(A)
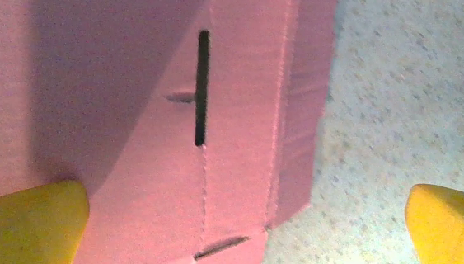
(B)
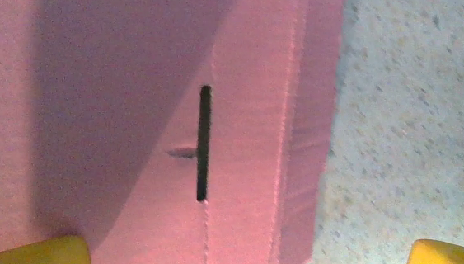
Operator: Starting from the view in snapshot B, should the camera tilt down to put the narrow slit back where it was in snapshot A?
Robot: yes
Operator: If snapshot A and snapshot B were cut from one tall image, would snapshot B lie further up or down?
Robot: up
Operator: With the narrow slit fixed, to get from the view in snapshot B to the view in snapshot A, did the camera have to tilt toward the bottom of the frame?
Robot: yes
